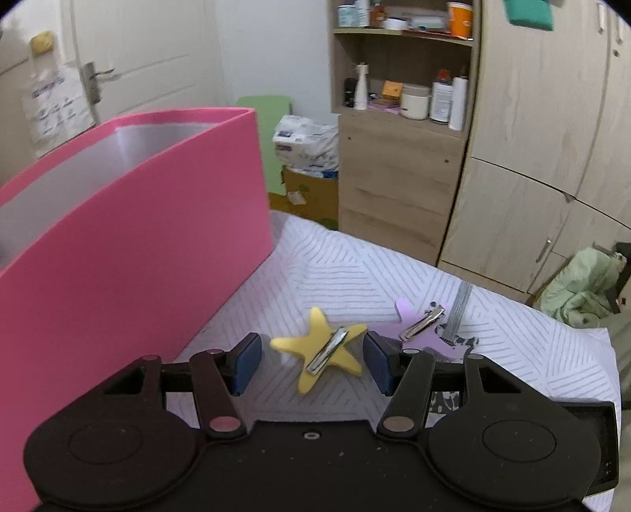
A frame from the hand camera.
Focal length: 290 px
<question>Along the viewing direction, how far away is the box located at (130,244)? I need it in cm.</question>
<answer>11.3 cm</answer>
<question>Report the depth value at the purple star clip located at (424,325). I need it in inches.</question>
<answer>6.7 in</answer>
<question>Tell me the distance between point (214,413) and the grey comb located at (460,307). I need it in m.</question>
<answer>0.175 m</answer>
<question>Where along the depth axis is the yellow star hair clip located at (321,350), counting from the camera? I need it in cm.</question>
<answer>15.9 cm</answer>
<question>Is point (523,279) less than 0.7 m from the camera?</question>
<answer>no</answer>
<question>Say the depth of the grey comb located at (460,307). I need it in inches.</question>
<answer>7.2 in</answer>
